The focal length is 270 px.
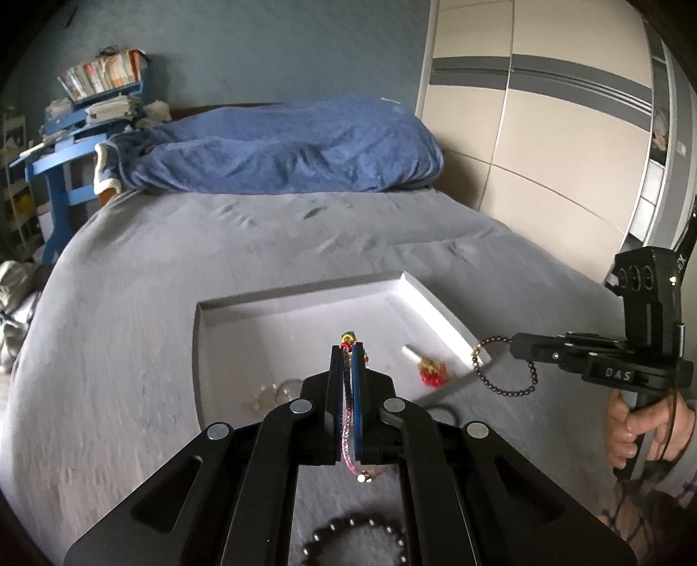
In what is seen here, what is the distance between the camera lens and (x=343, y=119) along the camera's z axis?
39.10 inches

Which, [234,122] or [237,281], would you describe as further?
[234,122]

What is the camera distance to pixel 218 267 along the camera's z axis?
41.4 cm

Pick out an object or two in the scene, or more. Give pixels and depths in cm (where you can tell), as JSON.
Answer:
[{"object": "pink woven cord bracelet", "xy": [347, 418]}, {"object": "shallow white tray", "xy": [305, 301], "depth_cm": 34.3}, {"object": "wardrobe", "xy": [545, 131], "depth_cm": 91.8}, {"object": "blue blanket", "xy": [279, 148], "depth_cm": 85.5}]

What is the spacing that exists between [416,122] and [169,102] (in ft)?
4.64

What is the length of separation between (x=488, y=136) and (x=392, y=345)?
1583 mm

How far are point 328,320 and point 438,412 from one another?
6.82 inches

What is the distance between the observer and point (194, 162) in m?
0.75

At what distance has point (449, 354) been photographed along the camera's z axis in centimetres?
31.0

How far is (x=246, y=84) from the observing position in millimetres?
1196

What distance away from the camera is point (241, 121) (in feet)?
2.99

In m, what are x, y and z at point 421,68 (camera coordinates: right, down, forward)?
(0.561, -1.707, 1.515)

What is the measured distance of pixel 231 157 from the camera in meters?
0.81

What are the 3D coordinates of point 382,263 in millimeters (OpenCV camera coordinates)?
(62, -45, 492)

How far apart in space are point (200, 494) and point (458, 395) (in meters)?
0.28

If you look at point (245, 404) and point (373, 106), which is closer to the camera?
point (245, 404)

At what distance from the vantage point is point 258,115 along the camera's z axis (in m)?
0.93
